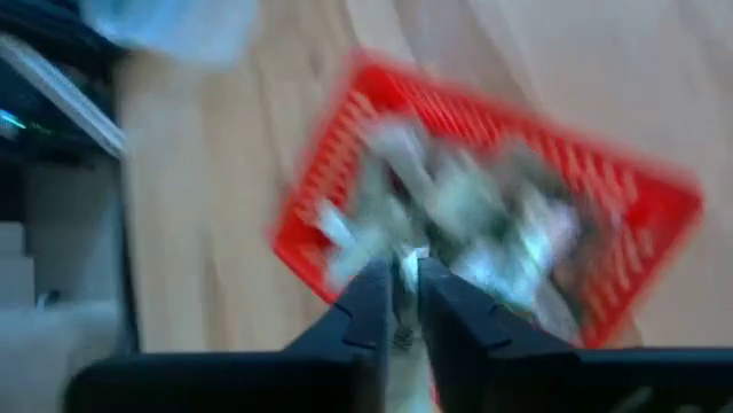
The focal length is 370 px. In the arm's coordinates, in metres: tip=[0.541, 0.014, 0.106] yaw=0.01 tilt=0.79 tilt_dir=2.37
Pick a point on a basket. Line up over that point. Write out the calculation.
Basket: at (481, 230)
Spot straight below the gripper: (478, 270)
Error right in the image ≈ 0.000 m
Error up in the image ≈ 0.017 m
Image right, in the arm's axes = (cos(yaw), sin(yaw)) = (cos(0.01), sin(0.01)) = (1.000, 0.010)
Image up, in the arm's axes = (-sin(yaw), cos(yaw)) = (-0.010, 1.000)
Move = error right * image right + error up * image up = 0.000 * (1.000, 0.010) + 0.017 * (-0.010, 1.000) = (0.000, 0.017) m
New position = tip + move = (0.541, 0.014) + (0.000, 0.017) = (0.541, 0.031) m
Distance to move = sqrt(0.000^2 + 0.017^2) = 0.017 m
Lined up before moving (within 0.02 m)? 0.017 < 0.02, so yes
